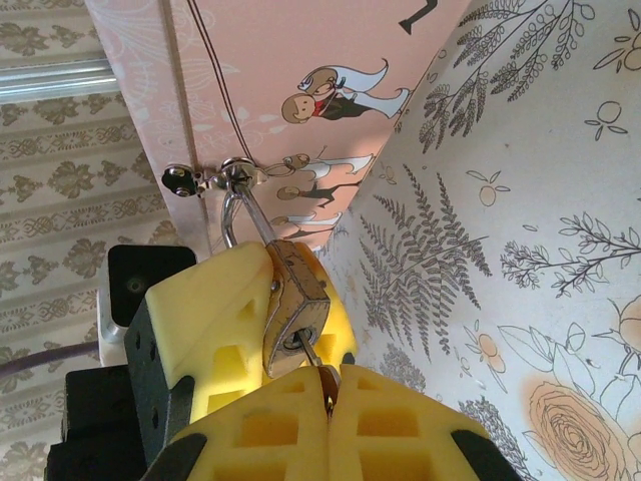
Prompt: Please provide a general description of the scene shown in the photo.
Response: Yellow and black gripper parts surround a worn padlock that hangs from a metal fitting on a pink surface illustrated with cartoon couples. To the right is a pale surface printed with ferns and flowers, and to the left is a beige surface with ornamental patterned bands. A dark cable and several black components are also visible.

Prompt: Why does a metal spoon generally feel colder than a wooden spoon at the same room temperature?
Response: Metal conducts heat away from the hand more quickly than wood does.

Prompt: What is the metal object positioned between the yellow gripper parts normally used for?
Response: Securing or locking things

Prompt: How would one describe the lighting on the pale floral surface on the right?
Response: The surface is brightly lit, and its printed pattern is clearly visible.

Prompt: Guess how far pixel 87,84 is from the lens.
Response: That's 693 millimetres.

